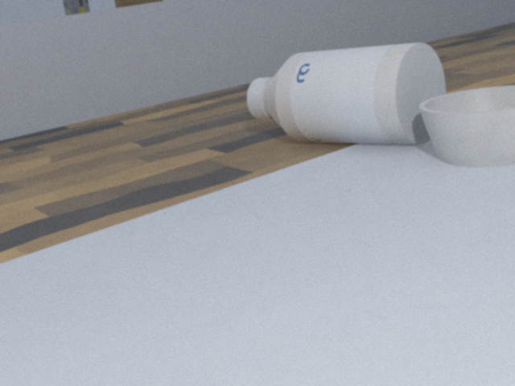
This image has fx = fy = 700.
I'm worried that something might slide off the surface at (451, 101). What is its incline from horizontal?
78°.
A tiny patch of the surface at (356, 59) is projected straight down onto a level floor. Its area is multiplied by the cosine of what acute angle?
33°.
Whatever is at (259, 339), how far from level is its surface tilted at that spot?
0°.
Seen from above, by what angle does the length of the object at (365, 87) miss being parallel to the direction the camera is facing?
46°.
